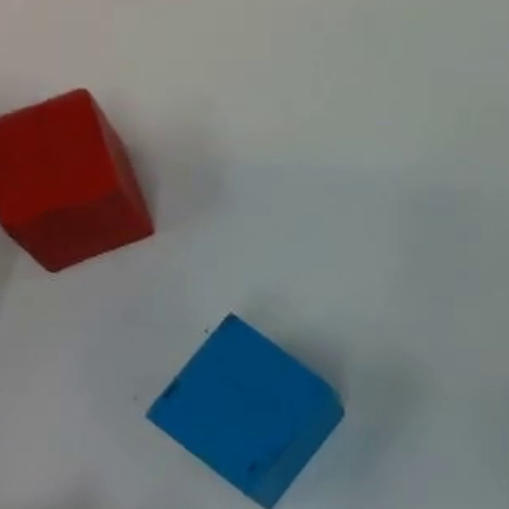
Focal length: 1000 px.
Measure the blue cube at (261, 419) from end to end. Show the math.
Real span ≈ 6.3 cm
Endpoints: (189, 363), (311, 458)
Span in the image = √((311 − 189)² + (458 − 363)²) = 155 px
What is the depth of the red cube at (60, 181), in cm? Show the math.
Real span ≈ 6.6 cm
Endpoints: (32, 108), (89, 256)
Span in the image = √((89 − 32)² + (256 − 108)²) = 159 px
Distance from the camera = focal length × real span ÷ span in the image = 1000 × 6.6 ÷ 159 = 41.5 cm
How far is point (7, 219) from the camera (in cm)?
39.8
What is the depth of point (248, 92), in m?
0.471
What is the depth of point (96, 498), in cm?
41.1
